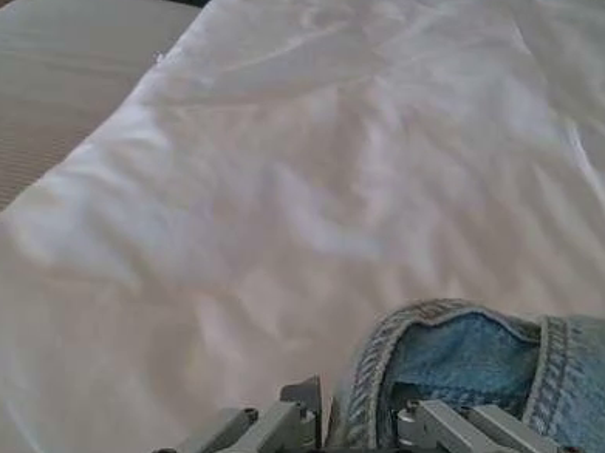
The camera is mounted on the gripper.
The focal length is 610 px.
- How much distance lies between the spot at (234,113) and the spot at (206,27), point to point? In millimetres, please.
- 228 mm
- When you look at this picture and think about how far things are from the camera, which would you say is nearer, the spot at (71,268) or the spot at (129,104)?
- The spot at (71,268)
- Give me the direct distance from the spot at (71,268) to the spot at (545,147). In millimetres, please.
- 463 mm
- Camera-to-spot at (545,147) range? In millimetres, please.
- 605 mm
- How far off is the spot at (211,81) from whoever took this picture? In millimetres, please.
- 607 mm
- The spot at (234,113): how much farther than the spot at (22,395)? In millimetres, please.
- 287 mm
